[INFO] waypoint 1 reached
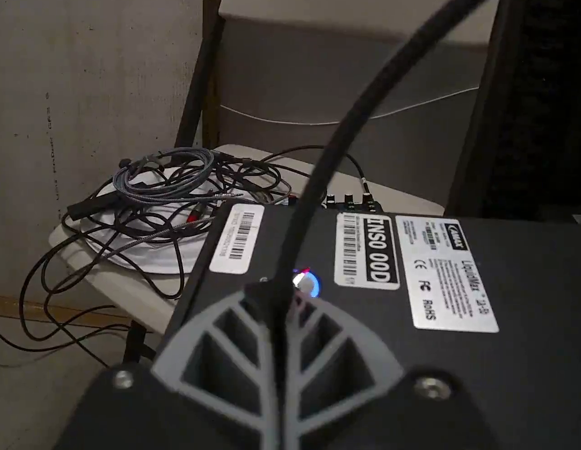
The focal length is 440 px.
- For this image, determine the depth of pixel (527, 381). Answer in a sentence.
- The depth of pixel (527, 381) is 138 mm.
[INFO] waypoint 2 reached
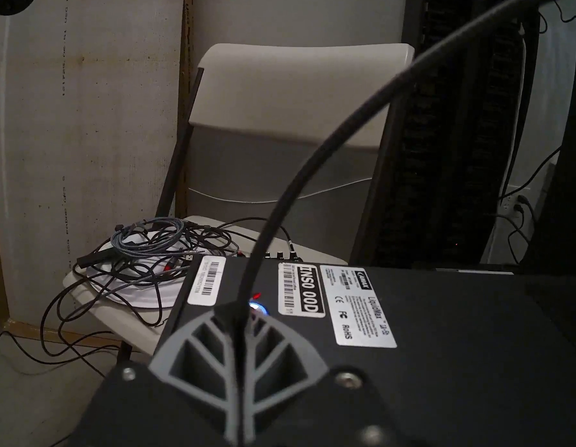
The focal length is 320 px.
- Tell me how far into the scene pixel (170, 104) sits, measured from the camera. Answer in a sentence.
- Pixel (170, 104) sits 779 mm from the camera.
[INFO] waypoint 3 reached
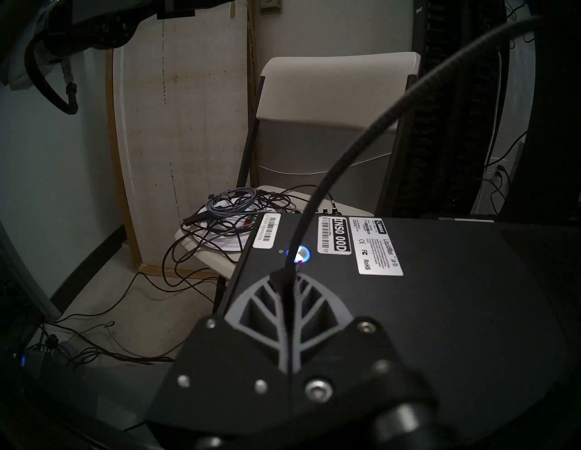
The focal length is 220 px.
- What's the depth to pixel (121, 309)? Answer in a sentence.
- The distance from the camera to pixel (121, 309) is 852 mm.
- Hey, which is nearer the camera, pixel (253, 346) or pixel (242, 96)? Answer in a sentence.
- Measured from the camera, the closer of pixel (253, 346) and pixel (242, 96) is pixel (253, 346).
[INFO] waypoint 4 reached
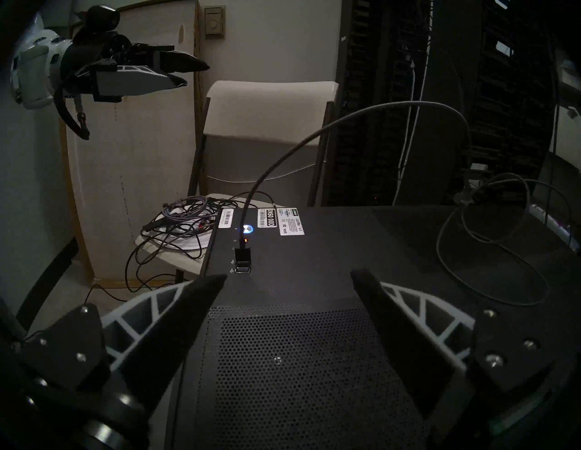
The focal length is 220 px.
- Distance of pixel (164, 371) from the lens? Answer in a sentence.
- From the lens, pixel (164, 371) is about 69 mm away.
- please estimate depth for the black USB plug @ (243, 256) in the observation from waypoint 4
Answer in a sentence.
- The black USB plug @ (243, 256) in the observation from waypoint 4 is at a depth of 226 mm.
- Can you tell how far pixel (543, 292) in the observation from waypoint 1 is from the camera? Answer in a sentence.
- The image puts pixel (543, 292) in the observation from waypoint 1 at a depth of 171 mm.
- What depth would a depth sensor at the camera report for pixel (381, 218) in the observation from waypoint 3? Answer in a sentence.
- The range from the camera to pixel (381, 218) in the observation from waypoint 3 is 201 mm.
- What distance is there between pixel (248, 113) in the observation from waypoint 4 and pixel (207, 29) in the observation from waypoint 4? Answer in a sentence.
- Measured point to point, pixel (248, 113) in the observation from waypoint 4 and pixel (207, 29) in the observation from waypoint 4 are 441 mm apart.
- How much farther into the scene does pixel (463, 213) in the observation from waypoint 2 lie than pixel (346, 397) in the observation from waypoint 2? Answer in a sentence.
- The depth offset of pixel (463, 213) in the observation from waypoint 2 relative to pixel (346, 397) in the observation from waypoint 2 is 892 mm.
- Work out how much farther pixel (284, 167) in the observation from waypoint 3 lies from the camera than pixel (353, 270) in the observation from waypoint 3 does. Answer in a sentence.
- Relative to pixel (353, 270) in the observation from waypoint 3, pixel (284, 167) in the observation from waypoint 3 is further back by 895 mm.
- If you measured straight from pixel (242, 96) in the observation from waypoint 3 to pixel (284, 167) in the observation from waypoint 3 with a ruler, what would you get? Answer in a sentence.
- The 3D distance between pixel (242, 96) in the observation from waypoint 3 and pixel (284, 167) in the observation from waypoint 3 comes to 376 mm.
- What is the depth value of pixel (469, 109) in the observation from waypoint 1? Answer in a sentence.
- Pixel (469, 109) in the observation from waypoint 1 appears at a camera distance of 986 mm.
